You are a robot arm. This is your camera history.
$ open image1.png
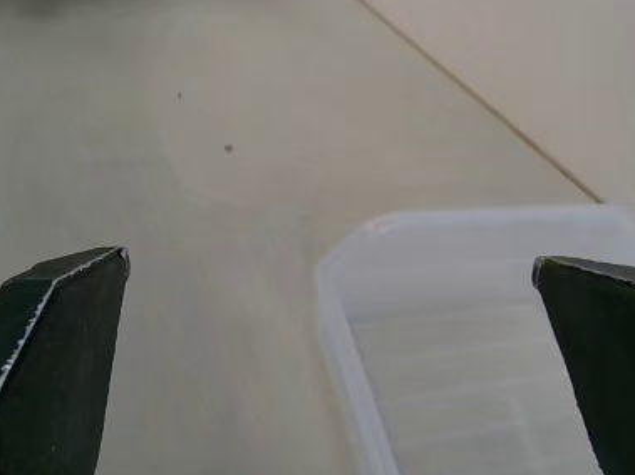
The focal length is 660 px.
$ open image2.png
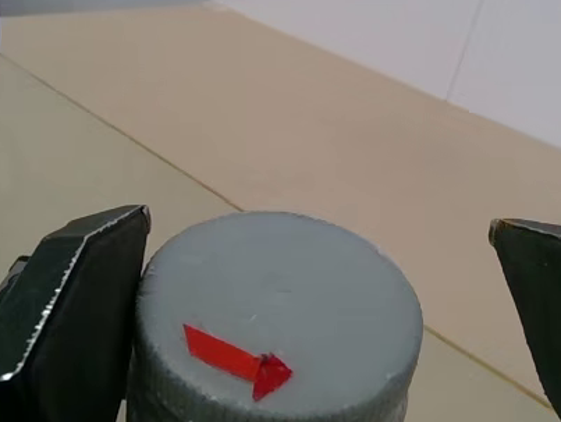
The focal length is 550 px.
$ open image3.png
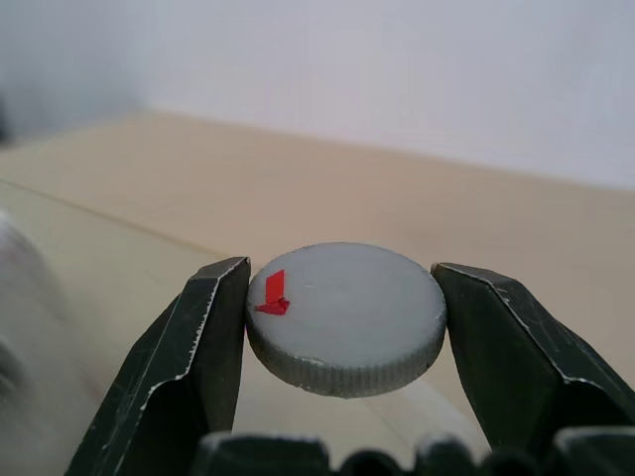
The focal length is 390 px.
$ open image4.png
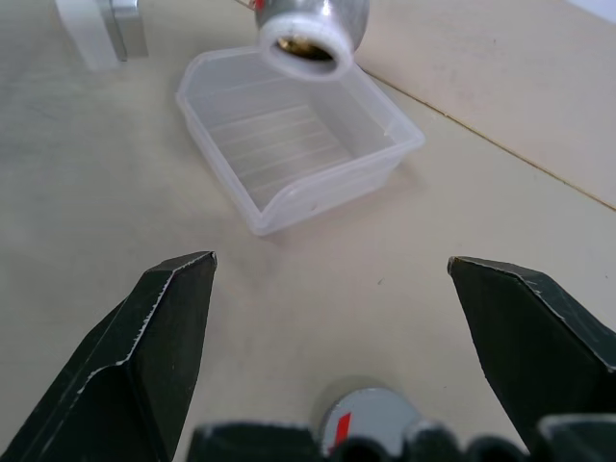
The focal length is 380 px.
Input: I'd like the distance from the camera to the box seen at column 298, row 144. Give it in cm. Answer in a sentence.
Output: The depth is 26.4cm.
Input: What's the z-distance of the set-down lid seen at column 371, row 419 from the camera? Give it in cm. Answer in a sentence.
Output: It's roughly 17.4cm from the lens.
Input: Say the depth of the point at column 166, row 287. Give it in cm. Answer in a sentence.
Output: I'd estimate 7.1cm.
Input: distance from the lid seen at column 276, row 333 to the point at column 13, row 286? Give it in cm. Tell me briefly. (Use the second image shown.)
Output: About 3.6cm.
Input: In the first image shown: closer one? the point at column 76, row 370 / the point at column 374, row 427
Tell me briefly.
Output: The point at column 76, row 370, I think.
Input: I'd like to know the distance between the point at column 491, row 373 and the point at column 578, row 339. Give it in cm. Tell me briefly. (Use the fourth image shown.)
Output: approx 2.6cm
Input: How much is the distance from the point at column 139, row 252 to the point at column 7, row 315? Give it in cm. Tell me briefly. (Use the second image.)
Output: roughly 2.9cm
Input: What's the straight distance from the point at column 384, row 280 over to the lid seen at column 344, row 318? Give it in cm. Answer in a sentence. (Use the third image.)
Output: That's roughly 1.8cm.
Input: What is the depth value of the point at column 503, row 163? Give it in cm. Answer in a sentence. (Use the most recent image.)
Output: That's 31.4cm.
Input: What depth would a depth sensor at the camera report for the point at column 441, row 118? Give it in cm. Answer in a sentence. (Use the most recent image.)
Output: I'd estimate 32.4cm.
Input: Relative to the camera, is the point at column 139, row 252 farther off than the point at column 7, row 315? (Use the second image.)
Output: Yes
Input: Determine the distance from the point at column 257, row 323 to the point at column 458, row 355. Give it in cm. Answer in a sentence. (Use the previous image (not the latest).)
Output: I'd say 4.5cm.
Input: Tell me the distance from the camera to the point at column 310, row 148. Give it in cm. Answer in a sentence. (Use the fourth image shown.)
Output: That's 26.5cm.
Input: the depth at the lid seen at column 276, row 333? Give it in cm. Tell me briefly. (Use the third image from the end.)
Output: Maybe 8.2cm.
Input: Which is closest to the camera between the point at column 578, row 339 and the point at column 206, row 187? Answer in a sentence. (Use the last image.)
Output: I'd say the point at column 578, row 339.
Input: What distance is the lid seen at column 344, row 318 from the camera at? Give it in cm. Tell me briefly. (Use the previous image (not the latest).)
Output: 8.5cm.
